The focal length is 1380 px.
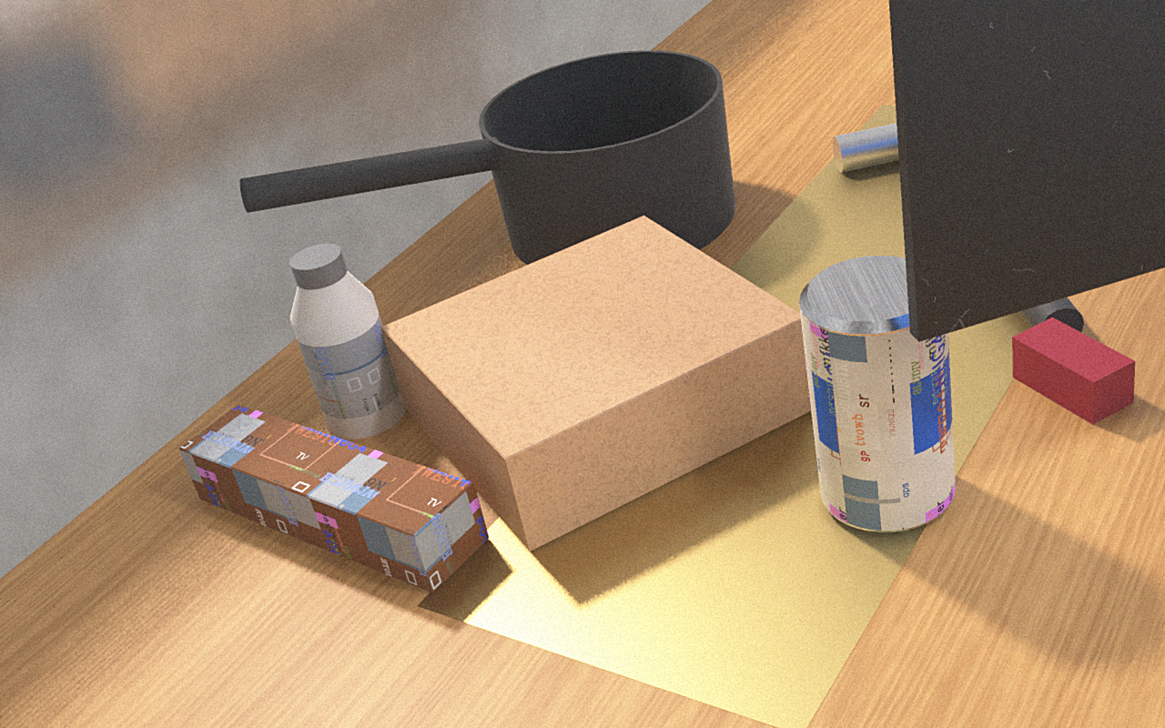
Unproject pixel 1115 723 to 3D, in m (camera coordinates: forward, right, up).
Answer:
(0.552, 0.213, -0.144)

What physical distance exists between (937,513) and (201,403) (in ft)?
2.164

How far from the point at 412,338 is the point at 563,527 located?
153mm

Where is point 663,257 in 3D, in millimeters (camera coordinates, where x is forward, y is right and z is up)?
(814, 48, 63)

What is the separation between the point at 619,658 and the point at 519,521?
100 mm

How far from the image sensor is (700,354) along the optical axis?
2.362ft

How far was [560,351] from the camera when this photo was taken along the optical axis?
74.7cm

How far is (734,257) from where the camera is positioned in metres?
0.923

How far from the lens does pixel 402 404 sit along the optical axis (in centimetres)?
83.5

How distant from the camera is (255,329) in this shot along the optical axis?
3.784ft

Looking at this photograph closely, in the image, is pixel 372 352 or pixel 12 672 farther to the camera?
pixel 372 352

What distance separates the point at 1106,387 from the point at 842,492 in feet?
0.508

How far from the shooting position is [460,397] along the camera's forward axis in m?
0.727

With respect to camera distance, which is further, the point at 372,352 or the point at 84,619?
the point at 372,352

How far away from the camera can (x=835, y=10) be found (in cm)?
127.6

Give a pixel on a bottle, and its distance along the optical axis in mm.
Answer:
[343, 345], 789 mm

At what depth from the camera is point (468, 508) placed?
702mm

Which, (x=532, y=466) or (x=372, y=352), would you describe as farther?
(x=372, y=352)
